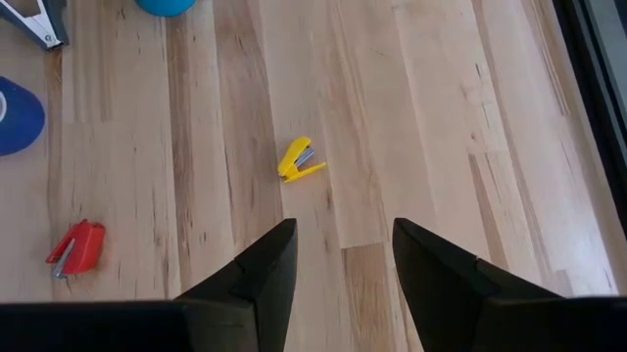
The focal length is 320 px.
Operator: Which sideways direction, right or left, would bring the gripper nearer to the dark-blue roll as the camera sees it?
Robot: Left
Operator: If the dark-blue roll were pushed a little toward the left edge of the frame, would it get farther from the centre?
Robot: Yes
